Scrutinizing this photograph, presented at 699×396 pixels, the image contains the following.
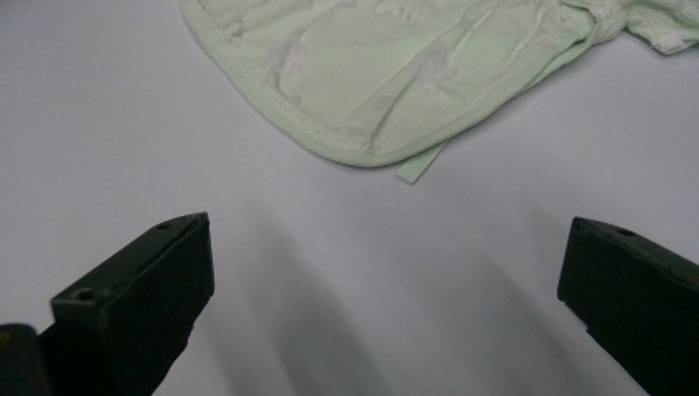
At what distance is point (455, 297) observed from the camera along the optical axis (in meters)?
0.11

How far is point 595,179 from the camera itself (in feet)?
0.41

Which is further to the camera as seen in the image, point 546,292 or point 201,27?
point 201,27

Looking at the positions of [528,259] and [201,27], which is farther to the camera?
[201,27]

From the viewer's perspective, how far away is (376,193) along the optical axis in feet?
0.43

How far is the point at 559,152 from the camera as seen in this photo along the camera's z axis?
5.12 inches

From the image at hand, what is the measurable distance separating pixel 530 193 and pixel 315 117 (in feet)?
0.28

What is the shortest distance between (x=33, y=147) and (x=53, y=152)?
0.01 m

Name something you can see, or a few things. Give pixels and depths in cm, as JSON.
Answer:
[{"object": "small tag", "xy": [422, 164], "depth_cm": 13.3}]

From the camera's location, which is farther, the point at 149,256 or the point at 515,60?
the point at 515,60

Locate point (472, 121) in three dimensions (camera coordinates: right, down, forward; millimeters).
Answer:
(47, -29, 136)

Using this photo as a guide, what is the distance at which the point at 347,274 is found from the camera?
0.12 m

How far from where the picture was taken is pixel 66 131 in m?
0.17

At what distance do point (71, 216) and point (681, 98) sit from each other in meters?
0.24

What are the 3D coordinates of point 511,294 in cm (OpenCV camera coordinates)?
(5.0, 3.0, 10.9)

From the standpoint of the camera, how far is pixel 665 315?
5.9 centimetres

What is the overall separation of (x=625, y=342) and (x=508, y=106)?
0.325 feet

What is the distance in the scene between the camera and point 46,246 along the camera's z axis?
0.450ft
